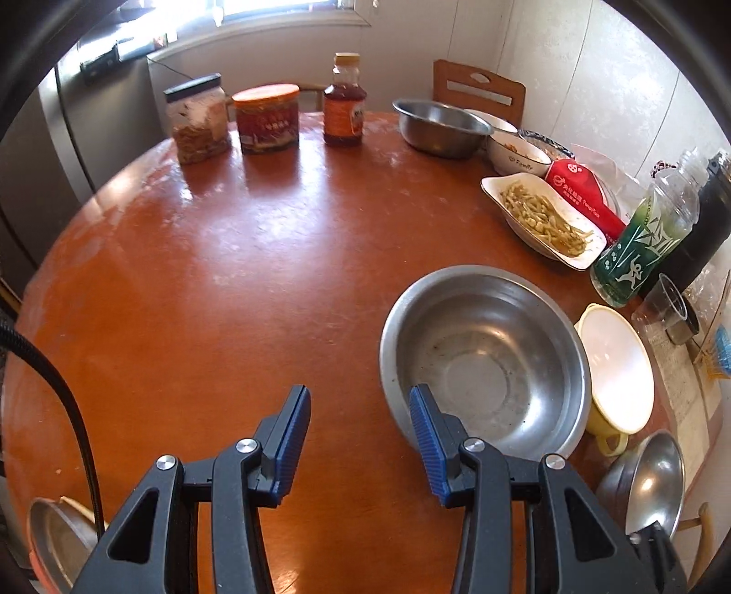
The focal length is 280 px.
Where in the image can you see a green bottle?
[640, 246]

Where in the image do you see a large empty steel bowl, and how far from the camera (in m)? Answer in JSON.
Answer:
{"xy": [484, 360], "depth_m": 0.193}

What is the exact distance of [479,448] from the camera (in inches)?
2.94

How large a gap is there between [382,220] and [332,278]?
0.092 metres

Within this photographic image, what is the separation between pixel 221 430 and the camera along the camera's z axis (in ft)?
0.509

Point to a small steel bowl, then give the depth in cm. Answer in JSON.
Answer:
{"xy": [438, 127], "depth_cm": 31.9}

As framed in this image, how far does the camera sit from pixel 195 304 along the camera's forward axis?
0.203 meters

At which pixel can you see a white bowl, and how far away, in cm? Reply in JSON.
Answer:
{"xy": [518, 155], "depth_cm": 30.4}

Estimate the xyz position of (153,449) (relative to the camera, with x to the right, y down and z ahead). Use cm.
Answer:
(-14.5, 9.0, 13.9)

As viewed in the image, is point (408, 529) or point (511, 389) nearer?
point (408, 529)

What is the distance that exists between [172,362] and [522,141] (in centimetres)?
57.0

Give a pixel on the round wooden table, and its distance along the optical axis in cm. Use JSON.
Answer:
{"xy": [228, 274], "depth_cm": 22.1}

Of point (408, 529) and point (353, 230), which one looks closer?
point (408, 529)

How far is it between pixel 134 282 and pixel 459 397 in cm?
31.0

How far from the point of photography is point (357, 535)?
0.425 ft

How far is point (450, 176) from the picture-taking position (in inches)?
13.43

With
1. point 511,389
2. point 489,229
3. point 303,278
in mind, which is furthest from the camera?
point 489,229

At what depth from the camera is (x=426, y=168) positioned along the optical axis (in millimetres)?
346

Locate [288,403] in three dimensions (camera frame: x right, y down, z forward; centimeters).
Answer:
(-2.9, 3.3, 10.3)

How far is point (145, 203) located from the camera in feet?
0.919

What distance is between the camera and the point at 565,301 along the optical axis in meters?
0.237

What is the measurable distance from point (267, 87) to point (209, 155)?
0.145 metres
